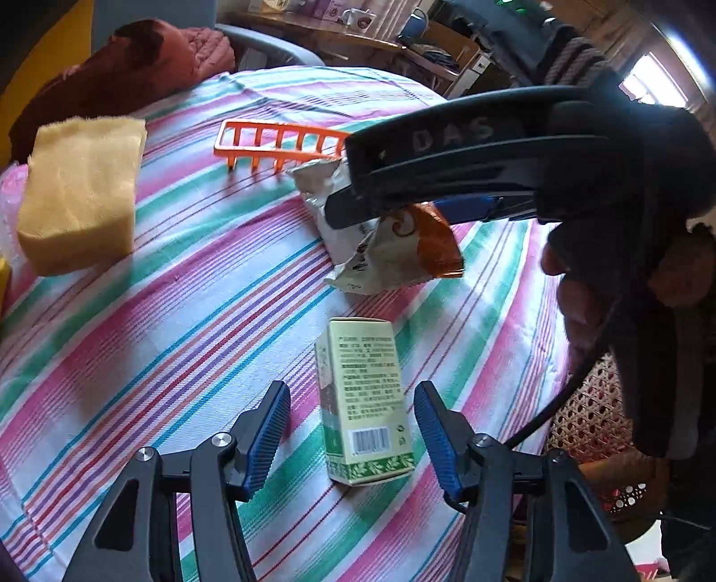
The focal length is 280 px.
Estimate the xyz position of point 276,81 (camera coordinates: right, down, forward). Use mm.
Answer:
(-102, -312, 263)

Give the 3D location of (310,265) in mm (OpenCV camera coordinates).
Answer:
(-25, -29, 168)

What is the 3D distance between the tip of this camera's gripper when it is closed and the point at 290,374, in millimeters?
32

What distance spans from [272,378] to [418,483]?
0.10 m

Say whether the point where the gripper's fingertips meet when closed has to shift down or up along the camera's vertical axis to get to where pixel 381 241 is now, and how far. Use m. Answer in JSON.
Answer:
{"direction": "up", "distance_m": 0.070}

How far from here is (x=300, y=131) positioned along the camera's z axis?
19.8 centimetres

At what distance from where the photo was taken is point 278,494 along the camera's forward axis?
0.362 feet

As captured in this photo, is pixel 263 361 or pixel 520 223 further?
pixel 520 223

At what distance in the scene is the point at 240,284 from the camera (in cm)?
14.7

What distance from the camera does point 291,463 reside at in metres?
0.12

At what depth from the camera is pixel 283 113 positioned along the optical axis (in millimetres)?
232

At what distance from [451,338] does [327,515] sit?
5.47 inches

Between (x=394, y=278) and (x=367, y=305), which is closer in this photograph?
(x=394, y=278)

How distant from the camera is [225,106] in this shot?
0.684 feet

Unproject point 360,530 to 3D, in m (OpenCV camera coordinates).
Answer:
(0.005, 0.118, 0.114)

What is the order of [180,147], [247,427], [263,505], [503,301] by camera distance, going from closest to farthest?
[247,427], [263,505], [180,147], [503,301]

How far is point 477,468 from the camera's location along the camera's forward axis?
6.4 centimetres

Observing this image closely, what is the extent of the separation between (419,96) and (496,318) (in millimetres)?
486

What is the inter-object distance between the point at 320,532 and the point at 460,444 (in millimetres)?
94

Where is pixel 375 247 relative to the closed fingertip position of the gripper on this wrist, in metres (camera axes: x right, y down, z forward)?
(0.012, -0.067, 0.004)

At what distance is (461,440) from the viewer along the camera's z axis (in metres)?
0.07

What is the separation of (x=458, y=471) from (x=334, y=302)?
11.9cm

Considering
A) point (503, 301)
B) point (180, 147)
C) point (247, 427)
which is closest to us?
point (247, 427)

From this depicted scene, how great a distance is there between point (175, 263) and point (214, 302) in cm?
3.7

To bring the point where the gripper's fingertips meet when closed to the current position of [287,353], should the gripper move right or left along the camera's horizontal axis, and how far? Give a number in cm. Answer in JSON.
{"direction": "left", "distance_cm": 3.3}

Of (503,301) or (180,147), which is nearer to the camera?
(180,147)

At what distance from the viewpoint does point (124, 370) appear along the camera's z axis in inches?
4.05
